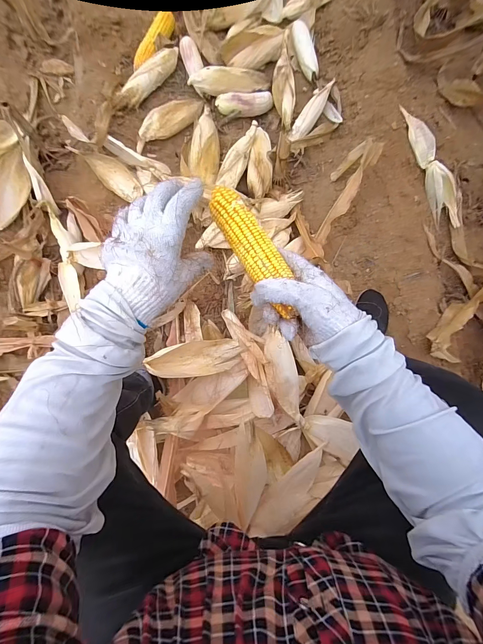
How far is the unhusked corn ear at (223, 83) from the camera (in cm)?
86.2
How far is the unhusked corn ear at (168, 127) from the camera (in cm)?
85.4
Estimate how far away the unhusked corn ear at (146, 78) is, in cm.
87.7
